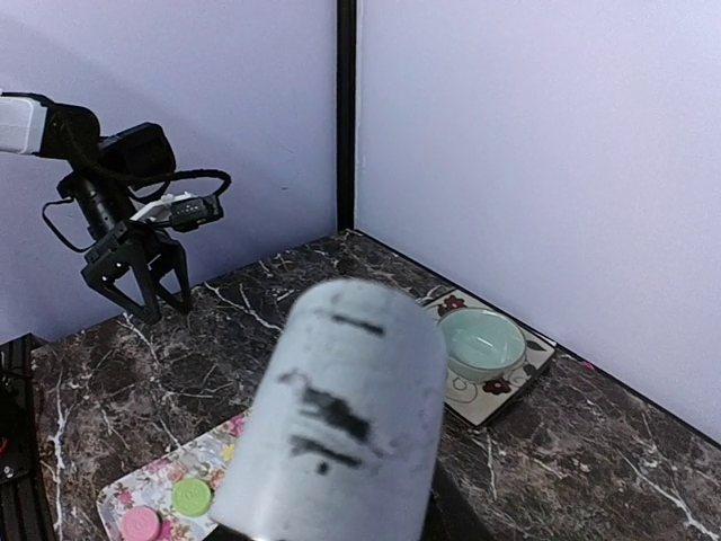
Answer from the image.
Q: Estimate the left/right move needed to align the gripper with the floral tray located at 201,459.
[A] 16.8 centimeters right [B] 16.8 centimeters left
A: B
Q: Still short of the floral tray located at 201,459 after the jaws advance 10 centimeters straight ahead?
[A] No [B] Yes
A: B
Q: Using the camera on the wrist, should the hand be nudged up or down to point right at the floral tray located at 201,459?
[A] down [B] up
A: A
